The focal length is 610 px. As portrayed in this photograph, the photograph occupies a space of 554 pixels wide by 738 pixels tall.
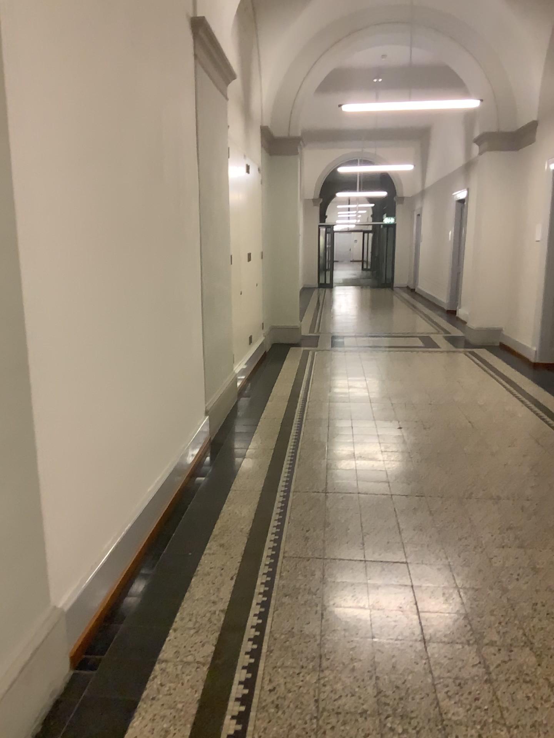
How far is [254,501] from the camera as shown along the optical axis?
12.0 feet

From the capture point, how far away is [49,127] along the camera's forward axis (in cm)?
206

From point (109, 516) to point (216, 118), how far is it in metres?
3.30

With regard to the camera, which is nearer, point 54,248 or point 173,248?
point 54,248

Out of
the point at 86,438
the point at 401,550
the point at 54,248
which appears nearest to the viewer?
the point at 54,248

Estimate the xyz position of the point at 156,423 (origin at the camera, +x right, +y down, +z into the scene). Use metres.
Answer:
(-0.69, 0.36, 3.50)

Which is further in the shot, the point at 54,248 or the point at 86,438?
the point at 86,438

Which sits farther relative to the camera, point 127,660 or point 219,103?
point 219,103

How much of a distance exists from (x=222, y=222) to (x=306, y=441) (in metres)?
1.84

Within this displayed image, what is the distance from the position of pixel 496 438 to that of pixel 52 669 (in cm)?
370

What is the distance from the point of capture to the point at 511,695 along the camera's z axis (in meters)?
2.09

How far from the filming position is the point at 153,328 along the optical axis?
3391 mm

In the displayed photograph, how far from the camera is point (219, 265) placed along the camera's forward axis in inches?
191

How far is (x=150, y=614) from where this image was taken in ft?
8.28

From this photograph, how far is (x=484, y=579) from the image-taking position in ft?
9.09

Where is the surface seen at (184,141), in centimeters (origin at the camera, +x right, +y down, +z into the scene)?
(-57, -137, 382)

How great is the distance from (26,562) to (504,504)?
8.87 feet

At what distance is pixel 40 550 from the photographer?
2018 mm

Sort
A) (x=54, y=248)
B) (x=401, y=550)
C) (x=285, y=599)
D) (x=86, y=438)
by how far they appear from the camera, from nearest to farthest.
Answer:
(x=54, y=248) < (x=86, y=438) < (x=285, y=599) < (x=401, y=550)

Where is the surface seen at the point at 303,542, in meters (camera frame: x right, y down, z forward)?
(0.14, 0.93, 3.15)

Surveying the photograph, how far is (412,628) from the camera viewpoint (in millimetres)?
2422

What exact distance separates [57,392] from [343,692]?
143cm

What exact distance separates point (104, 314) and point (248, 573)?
1.36 meters
